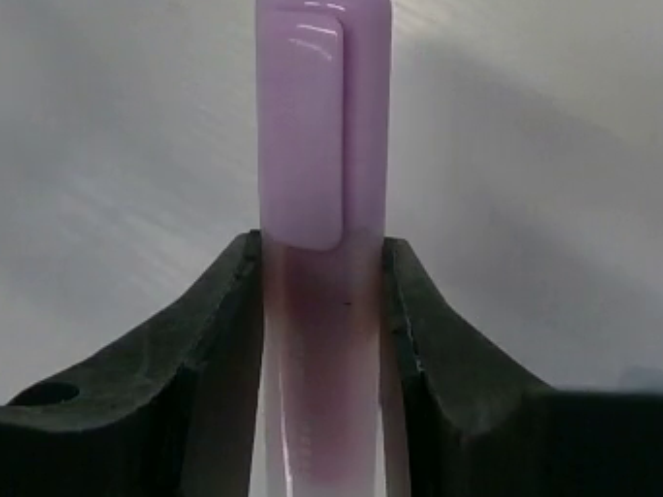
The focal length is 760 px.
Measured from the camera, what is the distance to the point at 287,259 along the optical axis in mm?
137

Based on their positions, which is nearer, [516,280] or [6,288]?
[516,280]

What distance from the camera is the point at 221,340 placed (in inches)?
3.90

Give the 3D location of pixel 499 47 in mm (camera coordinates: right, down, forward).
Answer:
(51, -61, 226)

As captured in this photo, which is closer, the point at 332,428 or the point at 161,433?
the point at 161,433

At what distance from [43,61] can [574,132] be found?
0.178m

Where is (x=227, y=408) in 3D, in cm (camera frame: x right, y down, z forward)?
(-1.4, 2.1, 10.5)

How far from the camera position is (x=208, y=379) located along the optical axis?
0.299 feet

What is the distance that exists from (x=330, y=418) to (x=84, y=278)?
0.484 ft

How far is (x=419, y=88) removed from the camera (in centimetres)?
23.3

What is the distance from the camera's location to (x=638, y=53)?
0.218 metres

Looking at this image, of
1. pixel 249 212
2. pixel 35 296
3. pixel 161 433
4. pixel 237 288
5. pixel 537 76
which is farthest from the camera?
pixel 35 296

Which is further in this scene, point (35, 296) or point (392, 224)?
point (35, 296)

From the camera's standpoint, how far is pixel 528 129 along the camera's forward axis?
229 mm

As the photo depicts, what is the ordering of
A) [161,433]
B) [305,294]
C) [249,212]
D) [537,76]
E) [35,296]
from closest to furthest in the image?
[161,433] < [305,294] < [537,76] < [249,212] < [35,296]

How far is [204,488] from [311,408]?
2.45 inches

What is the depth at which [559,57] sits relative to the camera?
223 millimetres

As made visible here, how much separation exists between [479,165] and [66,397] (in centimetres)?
17.9

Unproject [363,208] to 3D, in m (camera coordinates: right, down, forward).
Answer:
(0.006, -0.007, 0.131)

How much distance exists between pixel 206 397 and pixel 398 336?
24 millimetres

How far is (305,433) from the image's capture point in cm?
15.6

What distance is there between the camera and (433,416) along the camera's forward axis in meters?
0.069

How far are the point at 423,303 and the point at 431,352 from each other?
0.017 meters
